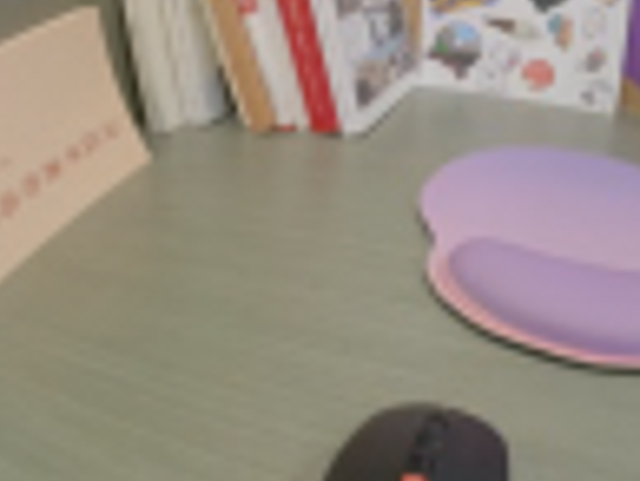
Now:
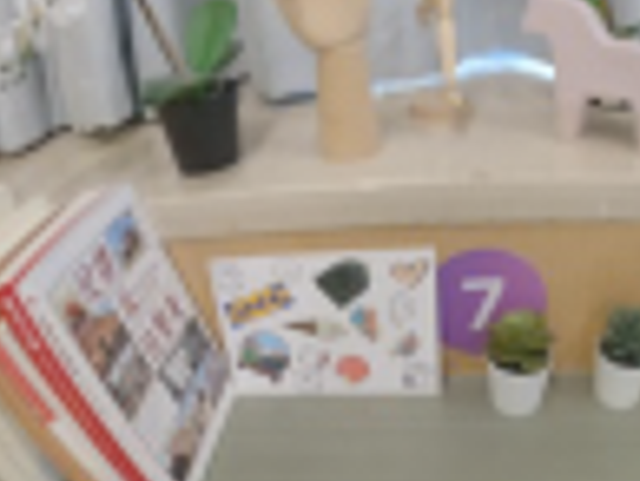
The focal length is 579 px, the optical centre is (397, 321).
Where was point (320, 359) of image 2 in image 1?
[509, 58]
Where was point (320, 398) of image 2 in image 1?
[499, 100]
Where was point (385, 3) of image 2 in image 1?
out of view
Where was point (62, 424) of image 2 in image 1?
[261, 18]
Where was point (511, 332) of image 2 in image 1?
out of view
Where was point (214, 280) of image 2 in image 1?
out of view
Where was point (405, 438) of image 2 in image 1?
[584, 131]
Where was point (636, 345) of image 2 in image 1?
out of view
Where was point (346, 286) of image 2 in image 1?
out of view
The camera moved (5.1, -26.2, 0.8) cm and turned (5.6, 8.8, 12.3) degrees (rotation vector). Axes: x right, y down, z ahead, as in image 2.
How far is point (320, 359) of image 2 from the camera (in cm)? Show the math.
In image 1: (509, 58)
Lens distortion: too large to triangulate
Depth by eye ≈ 56.8 cm
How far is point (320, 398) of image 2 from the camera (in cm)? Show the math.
In image 1: (499, 100)
Lens distortion: too large to triangulate
Depth by eye ≈ 58.4 cm
